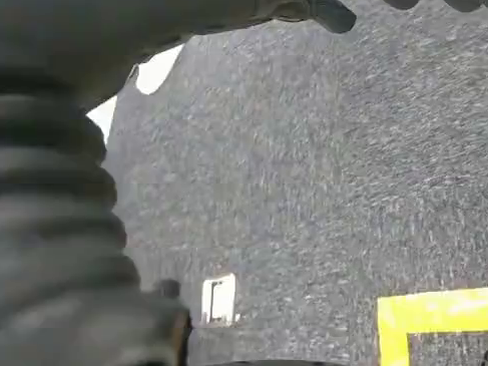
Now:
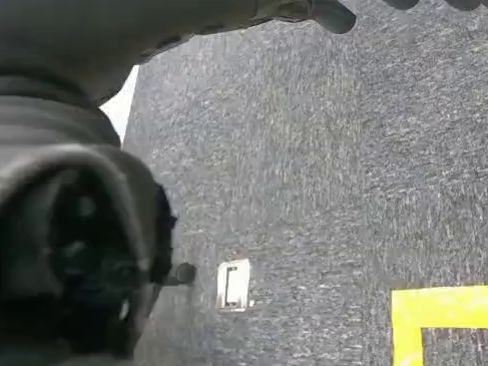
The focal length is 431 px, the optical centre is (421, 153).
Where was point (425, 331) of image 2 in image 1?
[411, 337]
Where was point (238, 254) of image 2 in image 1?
[223, 268]
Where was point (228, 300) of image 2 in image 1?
[213, 315]
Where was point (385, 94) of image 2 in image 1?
[366, 105]
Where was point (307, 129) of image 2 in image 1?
[290, 141]
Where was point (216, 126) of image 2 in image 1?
[200, 141]
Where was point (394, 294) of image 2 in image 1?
[380, 301]
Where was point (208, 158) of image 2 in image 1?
[192, 173]
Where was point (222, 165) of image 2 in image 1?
[206, 180]
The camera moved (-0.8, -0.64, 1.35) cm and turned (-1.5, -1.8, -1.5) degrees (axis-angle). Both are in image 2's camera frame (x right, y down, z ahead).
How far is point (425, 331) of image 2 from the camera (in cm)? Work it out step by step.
Match in image 1: (411, 337)
Lens distortion: small
Corrected for the turn = (411, 337) rotated by (1.5, 1.8, 1.5) degrees = (420, 324)
Shift in y = 324 - 331 = -7 px, too small to triangulate
Depth ~ 63.8 cm
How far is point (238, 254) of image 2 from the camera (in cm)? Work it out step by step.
Match in image 1: (223, 268)
Lens distortion: small
Corrected for the turn = (223, 268) rotated by (1.5, 1.8, 1.5) degrees = (238, 250)
Shift in y = 250 - 254 = -4 px, too small to triangulate
Depth ~ 94.5 cm
